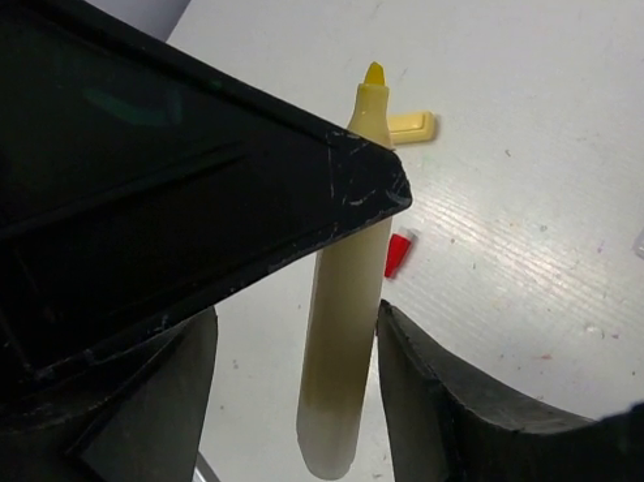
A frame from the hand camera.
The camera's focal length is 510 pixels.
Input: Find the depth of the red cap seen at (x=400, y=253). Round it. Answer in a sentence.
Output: Measured from the camera, the red cap seen at (x=400, y=253) is 0.40 metres away.
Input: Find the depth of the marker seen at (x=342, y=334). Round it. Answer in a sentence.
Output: Measured from the camera, the marker seen at (x=342, y=334) is 0.12 metres away.
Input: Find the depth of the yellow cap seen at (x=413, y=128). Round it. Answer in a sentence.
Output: Measured from the camera, the yellow cap seen at (x=413, y=128) is 0.41 metres away.
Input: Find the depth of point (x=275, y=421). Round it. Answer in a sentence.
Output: Measured from the camera, point (x=275, y=421) is 0.43 metres away.
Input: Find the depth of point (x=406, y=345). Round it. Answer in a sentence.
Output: Measured from the camera, point (x=406, y=345) is 0.11 metres away.
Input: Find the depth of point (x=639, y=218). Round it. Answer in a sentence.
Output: Measured from the camera, point (x=639, y=218) is 0.32 metres away.
